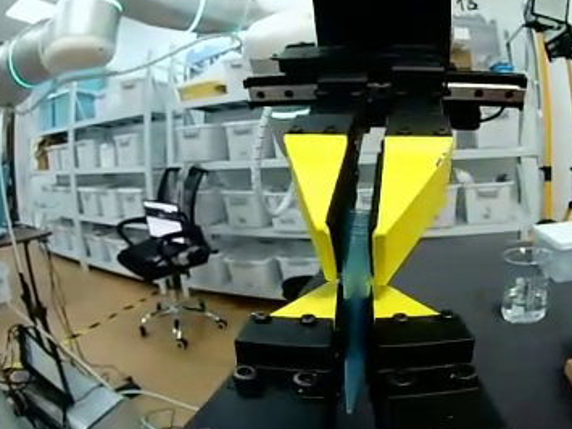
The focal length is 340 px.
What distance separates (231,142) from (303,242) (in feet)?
2.68

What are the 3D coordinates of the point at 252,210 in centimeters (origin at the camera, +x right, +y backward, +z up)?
(-20.6, -206.5, 2.2)

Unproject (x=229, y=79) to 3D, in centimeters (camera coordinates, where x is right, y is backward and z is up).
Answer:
(-38.3, -202.9, 83.2)

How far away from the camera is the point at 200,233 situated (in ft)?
6.05

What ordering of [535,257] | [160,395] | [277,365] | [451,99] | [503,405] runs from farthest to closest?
[160,395], [535,257], [503,405], [451,99], [277,365]

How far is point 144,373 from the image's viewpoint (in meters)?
1.45

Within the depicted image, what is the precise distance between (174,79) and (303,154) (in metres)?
2.48

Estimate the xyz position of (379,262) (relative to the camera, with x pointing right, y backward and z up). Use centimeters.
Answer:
(2.1, -7.4, -1.1)

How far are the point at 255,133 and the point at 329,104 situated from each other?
193.7cm

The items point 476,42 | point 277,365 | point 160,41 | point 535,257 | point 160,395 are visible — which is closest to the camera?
point 277,365

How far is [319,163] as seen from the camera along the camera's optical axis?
0.09 metres

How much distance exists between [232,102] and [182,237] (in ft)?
2.98

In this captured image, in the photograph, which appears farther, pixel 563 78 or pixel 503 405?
pixel 563 78

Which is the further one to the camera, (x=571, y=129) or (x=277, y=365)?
(x=571, y=129)

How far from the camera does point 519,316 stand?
0.32 meters

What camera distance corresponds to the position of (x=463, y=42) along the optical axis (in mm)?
1596

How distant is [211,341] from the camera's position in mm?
1781

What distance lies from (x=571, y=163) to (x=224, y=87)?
2.43m

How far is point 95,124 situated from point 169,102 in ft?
3.44

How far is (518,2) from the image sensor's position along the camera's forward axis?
5.416ft

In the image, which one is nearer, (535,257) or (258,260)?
(535,257)

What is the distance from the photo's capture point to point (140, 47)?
289.4 centimetres

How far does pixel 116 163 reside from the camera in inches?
101.55
